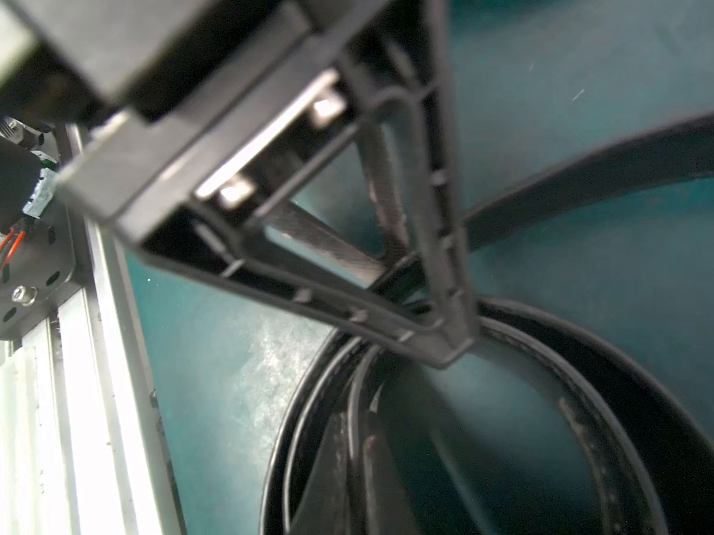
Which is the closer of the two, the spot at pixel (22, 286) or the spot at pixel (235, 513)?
spot at pixel (235, 513)

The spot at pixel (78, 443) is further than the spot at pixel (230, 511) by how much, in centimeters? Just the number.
2.5

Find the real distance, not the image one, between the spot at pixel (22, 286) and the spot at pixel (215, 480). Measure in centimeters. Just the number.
17.8

